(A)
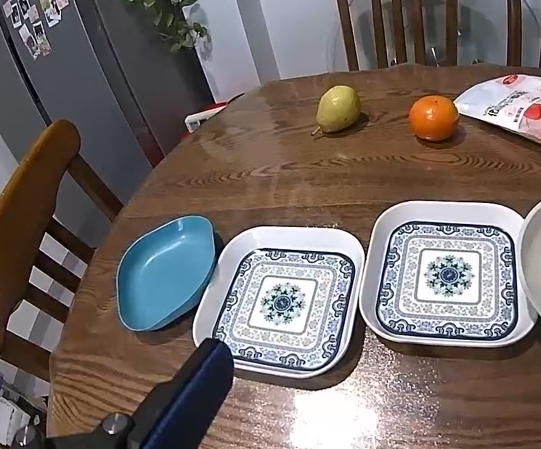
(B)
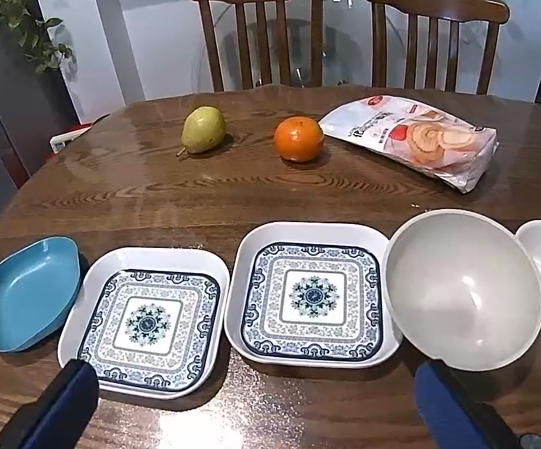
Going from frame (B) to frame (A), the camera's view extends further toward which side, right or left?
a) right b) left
b
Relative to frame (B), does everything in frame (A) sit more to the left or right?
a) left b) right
b
